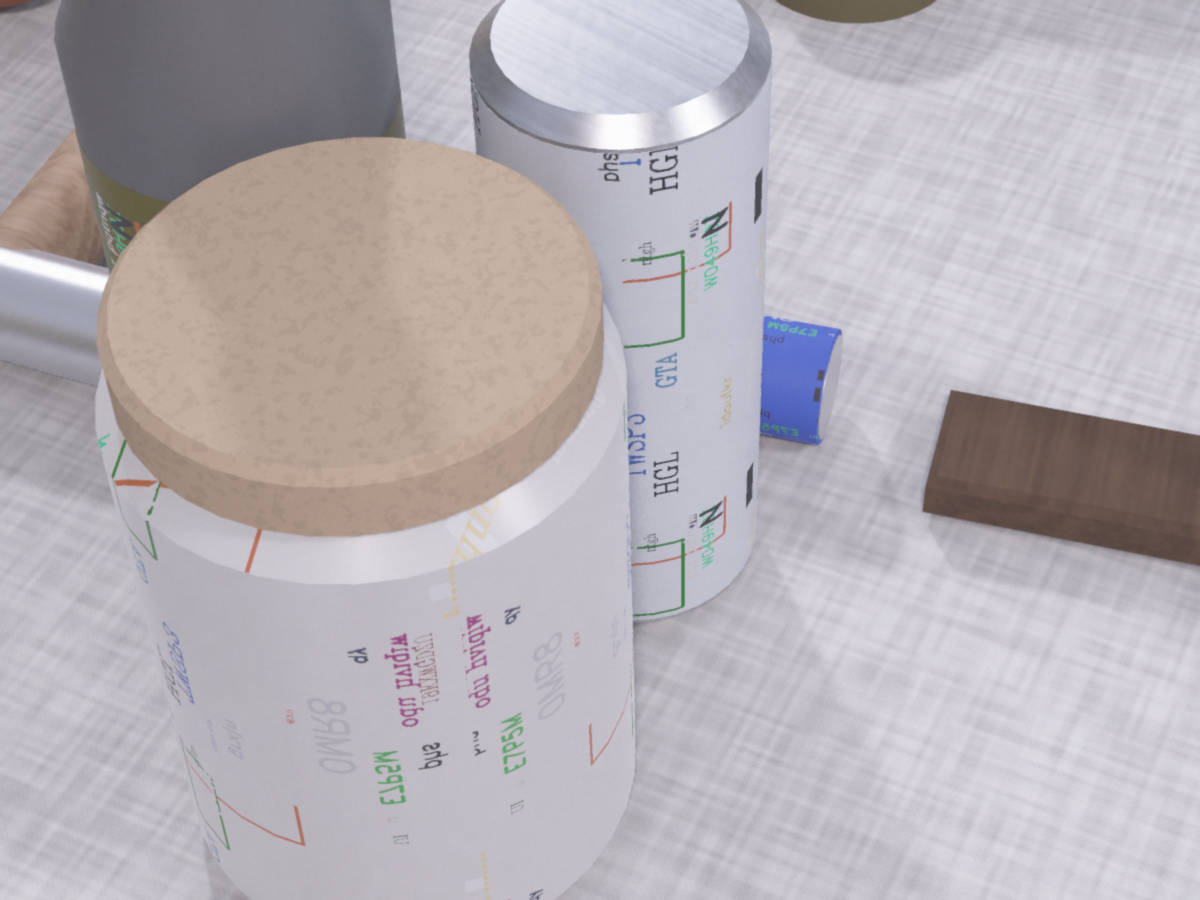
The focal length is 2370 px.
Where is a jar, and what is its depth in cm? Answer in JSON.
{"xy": [379, 520], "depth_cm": 35.4}
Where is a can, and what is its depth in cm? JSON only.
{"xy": [662, 239], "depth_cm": 41.2}
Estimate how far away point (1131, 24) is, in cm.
62.7
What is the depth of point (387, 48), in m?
0.42
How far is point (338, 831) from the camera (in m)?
0.41
